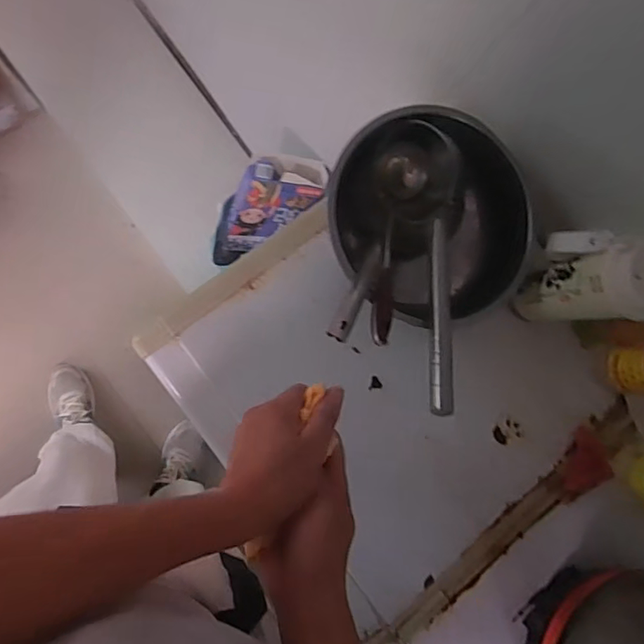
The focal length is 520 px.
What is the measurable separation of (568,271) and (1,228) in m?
1.478

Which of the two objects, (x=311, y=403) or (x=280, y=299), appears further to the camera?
(x=280, y=299)

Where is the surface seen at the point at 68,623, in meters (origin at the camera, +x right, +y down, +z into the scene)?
(-0.171, 0.202, 0.325)

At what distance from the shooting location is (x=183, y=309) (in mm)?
636

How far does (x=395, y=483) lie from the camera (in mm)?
700

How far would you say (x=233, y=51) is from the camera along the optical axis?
1.490 m

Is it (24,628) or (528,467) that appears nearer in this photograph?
(24,628)

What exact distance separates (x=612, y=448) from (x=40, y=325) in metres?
1.471

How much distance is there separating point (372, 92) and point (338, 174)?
0.828 metres

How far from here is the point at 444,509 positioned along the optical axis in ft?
2.320

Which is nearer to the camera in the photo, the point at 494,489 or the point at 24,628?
the point at 24,628

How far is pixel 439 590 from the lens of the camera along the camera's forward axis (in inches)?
27.17

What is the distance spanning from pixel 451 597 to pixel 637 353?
38.9 centimetres

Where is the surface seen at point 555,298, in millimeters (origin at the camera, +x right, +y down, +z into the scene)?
(276, -28, 665)

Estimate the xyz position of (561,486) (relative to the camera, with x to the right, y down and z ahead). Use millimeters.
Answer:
(326, 230, 763)

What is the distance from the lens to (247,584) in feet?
1.662

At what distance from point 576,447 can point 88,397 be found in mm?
1158

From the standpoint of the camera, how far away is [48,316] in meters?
1.503

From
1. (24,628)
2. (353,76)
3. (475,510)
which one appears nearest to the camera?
(24,628)

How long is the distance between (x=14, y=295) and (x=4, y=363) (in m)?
0.211

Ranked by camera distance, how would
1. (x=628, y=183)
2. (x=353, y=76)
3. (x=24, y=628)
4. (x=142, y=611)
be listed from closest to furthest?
1. (x=24, y=628)
2. (x=142, y=611)
3. (x=628, y=183)
4. (x=353, y=76)

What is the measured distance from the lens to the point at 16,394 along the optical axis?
58.15 inches

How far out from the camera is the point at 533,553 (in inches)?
29.09
